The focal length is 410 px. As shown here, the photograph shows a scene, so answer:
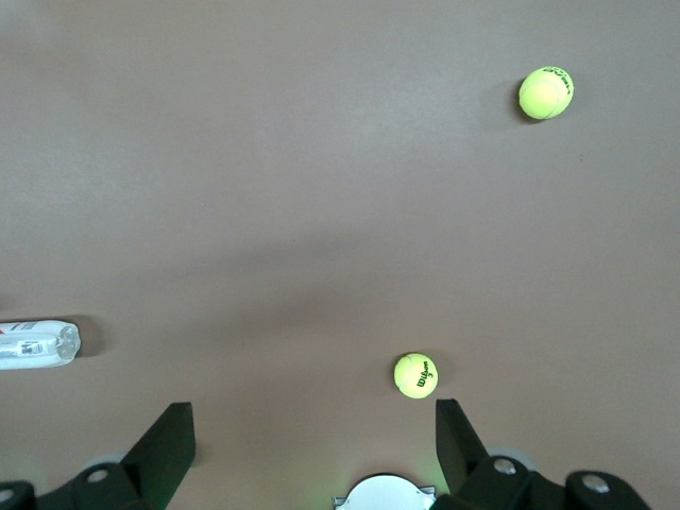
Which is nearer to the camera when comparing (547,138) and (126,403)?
(547,138)

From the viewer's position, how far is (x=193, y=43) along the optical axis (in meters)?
0.59

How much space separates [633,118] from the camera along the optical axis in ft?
1.95

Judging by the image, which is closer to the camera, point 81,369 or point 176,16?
point 176,16

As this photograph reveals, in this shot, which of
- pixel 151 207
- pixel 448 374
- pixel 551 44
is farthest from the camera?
pixel 448 374

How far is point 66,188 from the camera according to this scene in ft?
2.12

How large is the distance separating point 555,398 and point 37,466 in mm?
939

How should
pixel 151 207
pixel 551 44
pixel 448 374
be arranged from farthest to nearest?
pixel 448 374 → pixel 151 207 → pixel 551 44

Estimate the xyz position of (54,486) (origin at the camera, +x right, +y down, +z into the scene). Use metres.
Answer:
(-0.538, 0.429, 0.763)

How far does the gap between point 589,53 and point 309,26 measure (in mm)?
400

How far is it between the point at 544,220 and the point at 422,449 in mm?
442

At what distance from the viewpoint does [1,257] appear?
0.67 m

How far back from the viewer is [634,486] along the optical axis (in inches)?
28.38

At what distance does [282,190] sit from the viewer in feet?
2.08

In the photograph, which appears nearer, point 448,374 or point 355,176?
point 355,176

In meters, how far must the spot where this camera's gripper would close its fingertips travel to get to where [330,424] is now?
0.60

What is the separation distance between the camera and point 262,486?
2.456ft

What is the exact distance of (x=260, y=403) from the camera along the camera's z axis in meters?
0.71

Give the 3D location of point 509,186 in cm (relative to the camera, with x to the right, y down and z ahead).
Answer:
(25.3, -10.7, 62.1)

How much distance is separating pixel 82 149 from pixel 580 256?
2.607 feet

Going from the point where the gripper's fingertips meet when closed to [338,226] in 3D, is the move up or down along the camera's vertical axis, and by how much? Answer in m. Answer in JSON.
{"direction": "up", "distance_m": 0.106}

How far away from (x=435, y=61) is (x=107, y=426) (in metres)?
0.82

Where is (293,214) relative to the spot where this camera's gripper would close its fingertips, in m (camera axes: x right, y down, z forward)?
(-0.065, -0.126, 0.478)

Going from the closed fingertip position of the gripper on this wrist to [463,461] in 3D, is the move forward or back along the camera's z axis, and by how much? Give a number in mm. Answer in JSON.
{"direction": "back", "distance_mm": 49}

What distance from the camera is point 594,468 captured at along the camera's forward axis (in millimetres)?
717

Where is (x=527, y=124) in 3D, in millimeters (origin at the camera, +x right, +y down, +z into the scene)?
(273, -194, 602)

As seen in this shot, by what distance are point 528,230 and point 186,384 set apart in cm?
62.2
